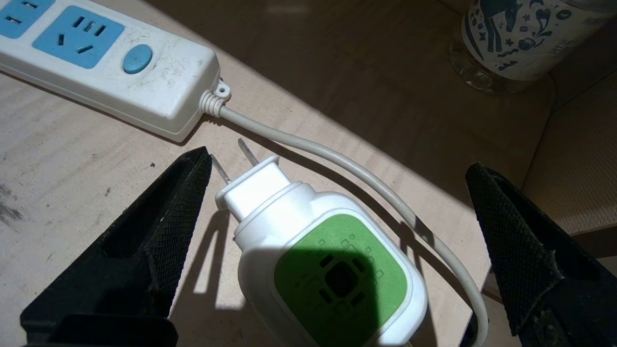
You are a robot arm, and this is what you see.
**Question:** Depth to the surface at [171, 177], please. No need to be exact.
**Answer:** Roughly 0.09 m from the viewpoint.

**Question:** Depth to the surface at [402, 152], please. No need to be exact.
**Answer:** Roughly 0.22 m from the viewpoint.

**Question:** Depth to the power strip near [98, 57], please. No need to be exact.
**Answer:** Roughly 0.18 m from the viewpoint.

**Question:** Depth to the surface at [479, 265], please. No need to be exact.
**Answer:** Roughly 0.20 m from the viewpoint.

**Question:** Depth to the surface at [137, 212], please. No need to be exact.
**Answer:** Roughly 0.08 m from the viewpoint.

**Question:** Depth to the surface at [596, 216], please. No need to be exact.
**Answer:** Roughly 0.15 m from the viewpoint.

